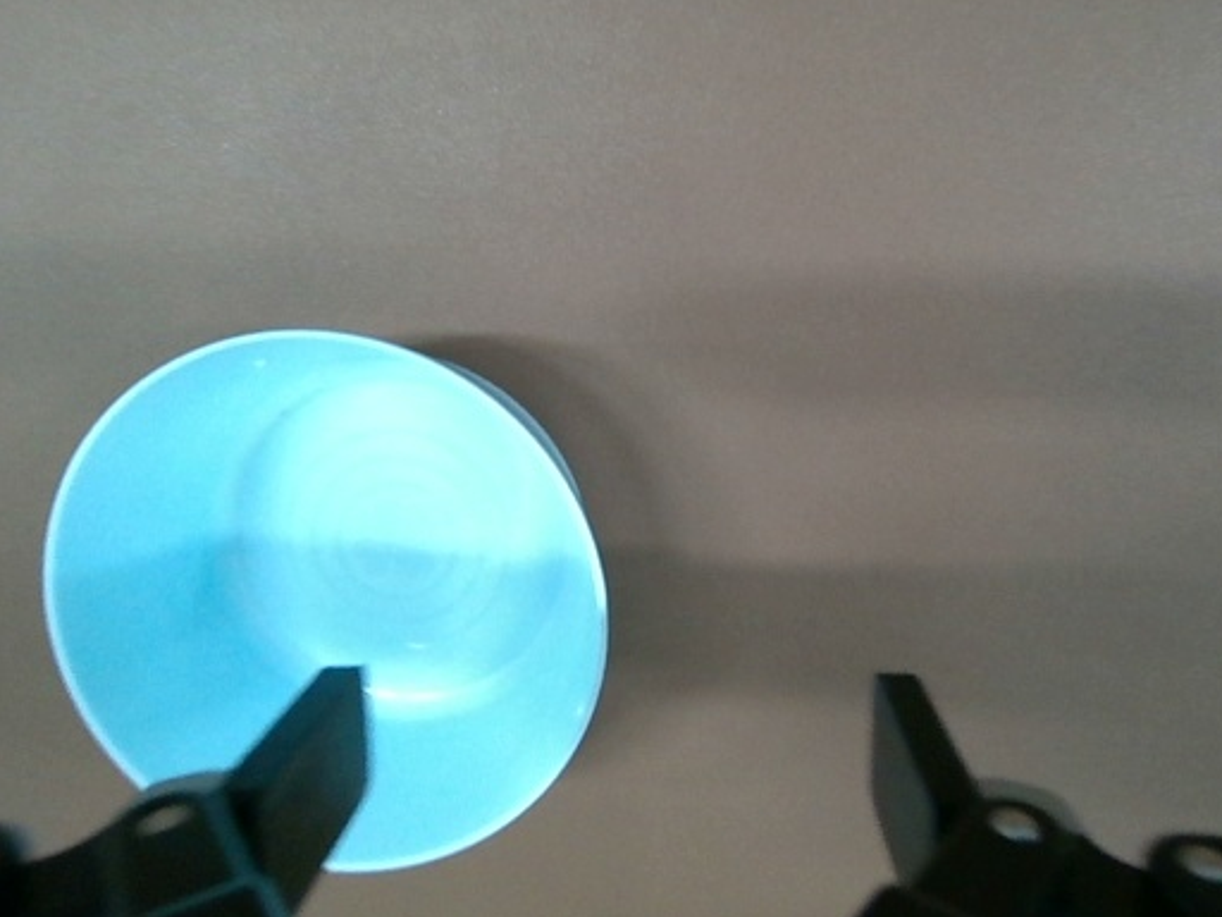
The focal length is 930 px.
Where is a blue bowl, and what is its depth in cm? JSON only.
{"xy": [297, 502], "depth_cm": 22.8}
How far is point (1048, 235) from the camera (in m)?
0.22
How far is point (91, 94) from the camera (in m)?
0.22
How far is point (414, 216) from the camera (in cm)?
22.3
